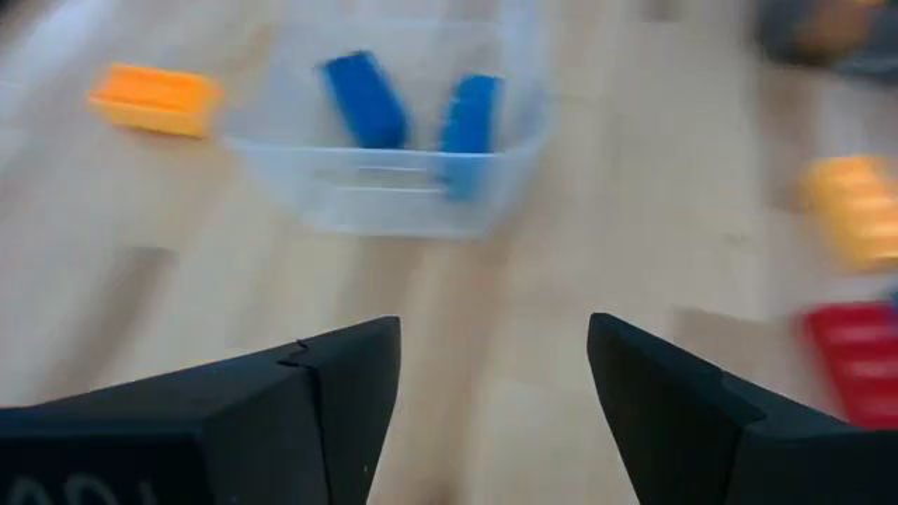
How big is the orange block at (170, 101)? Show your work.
Real size ≈ 7.0 cm
Edge pixels: (96, 89), (213, 109)
Size in pixels = √((213 − 96)² + (109 − 89)²) = 119 px
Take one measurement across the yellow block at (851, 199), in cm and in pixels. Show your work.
Real size ≈ 6.3 cm
Edge pixels: (841, 159), (869, 268)
Size in pixels = √((869 − 841)² + (268 − 159)²) = 113 px
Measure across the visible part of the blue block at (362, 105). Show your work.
Real size ≈ 3.3 cm
Edge pixels: (343, 115), (392, 90)
Size in pixels = √((392 − 343)² + (115 − 90)²) = 55 px
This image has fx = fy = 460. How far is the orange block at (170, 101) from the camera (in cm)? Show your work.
Distance from the camera = focal length × real size / size in pixels = 460 × 7.0 / 119 = 27.1 cm
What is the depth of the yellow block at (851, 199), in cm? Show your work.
Distance from the camera = focal length × real size / size in pixels = 460 × 6.3 / 113 = 25.6 cm
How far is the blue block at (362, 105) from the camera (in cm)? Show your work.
Distance from the camera = focal length × real size / size in pixels = 460 × 3.3 / 55 = 27.6 cm
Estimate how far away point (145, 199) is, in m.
0.27
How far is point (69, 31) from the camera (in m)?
0.33
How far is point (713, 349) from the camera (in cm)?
23.0
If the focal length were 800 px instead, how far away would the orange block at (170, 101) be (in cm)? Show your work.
Distance from the camera = focal length × real size / size in pixels = 800 × 7.0 / 119 = 47.1 cm
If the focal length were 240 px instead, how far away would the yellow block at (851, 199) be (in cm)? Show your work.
Distance from the camera = focal length × real size / size in pixels = 240 × 6.3 / 113 = 13.4 cm
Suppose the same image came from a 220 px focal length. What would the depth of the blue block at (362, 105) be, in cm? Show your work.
Distance from the camera = focal length × real size / size in pixels = 220 × 3.3 / 55 = 13.2 cm
